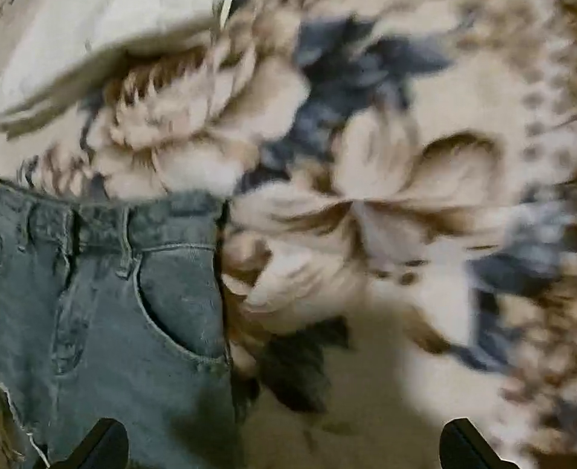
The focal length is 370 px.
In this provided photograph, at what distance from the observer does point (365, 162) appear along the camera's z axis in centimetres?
16.5

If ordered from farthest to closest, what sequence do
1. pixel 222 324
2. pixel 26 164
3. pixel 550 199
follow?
1. pixel 26 164
2. pixel 222 324
3. pixel 550 199

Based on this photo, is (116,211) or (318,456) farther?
(116,211)

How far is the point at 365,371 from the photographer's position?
15.6 centimetres

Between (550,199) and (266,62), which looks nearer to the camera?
(550,199)

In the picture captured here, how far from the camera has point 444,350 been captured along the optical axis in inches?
5.59

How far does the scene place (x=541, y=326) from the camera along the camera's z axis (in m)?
0.126

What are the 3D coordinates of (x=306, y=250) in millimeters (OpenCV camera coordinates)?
(8, 7, 172)

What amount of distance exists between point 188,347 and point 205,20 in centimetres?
21.6

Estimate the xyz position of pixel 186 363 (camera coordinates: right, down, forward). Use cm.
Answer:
(-5.6, 6.9, 18.8)

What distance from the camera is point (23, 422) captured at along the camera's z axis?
9.76 inches

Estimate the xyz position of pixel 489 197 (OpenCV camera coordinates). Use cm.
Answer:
(8.4, -1.9, 14.0)

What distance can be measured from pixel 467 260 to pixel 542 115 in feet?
0.265

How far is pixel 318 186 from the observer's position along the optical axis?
0.564 ft

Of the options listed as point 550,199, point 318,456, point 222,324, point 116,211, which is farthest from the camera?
point 116,211

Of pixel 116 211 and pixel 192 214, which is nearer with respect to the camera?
pixel 192 214

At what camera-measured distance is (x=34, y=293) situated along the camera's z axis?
25.7 cm

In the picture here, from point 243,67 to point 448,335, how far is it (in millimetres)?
178

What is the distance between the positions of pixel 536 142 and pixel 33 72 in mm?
378

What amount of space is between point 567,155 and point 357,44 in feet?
0.383

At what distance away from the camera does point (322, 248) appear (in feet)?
0.557

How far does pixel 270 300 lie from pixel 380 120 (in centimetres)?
10.1

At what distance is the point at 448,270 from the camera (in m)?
0.147
